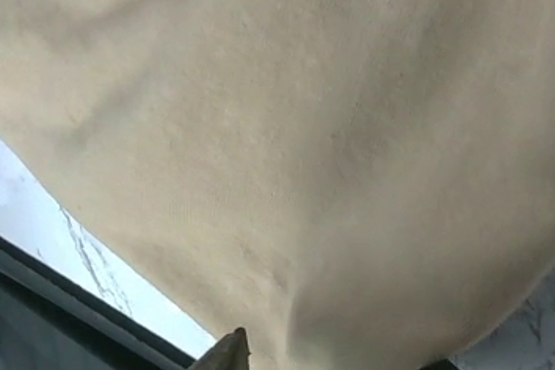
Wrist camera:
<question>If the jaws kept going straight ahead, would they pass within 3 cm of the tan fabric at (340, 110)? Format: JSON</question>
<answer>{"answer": false}</answer>
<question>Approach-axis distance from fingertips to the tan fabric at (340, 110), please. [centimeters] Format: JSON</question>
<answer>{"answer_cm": 2.3}</answer>
